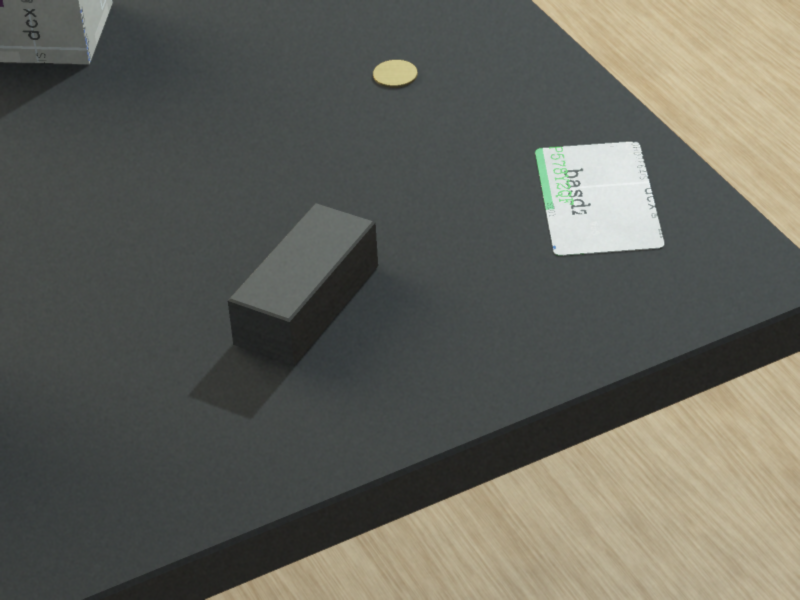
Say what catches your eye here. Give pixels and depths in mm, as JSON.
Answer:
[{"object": "block", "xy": [303, 284], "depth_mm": 971}]

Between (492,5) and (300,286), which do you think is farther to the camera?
(492,5)

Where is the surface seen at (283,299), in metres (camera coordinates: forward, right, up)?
(0.964, -0.053, 0.000)

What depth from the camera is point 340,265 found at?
984 millimetres

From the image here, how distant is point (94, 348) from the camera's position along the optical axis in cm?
98.8

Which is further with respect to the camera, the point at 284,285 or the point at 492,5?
the point at 492,5

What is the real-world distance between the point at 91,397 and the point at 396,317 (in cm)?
14.8

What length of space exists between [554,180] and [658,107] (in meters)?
1.361

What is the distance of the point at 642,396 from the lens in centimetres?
96.9

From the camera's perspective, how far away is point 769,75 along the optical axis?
2440 millimetres

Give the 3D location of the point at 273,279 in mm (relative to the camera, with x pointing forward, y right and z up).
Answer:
(975, -59, 9)

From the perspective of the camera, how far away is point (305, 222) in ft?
3.299

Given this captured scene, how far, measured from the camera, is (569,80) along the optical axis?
1135mm

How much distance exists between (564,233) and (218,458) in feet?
0.716

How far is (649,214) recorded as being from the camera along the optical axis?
1044 mm

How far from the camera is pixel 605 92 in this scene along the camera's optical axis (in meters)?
1.125

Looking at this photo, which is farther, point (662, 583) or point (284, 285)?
point (662, 583)

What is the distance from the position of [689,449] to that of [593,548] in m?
0.157
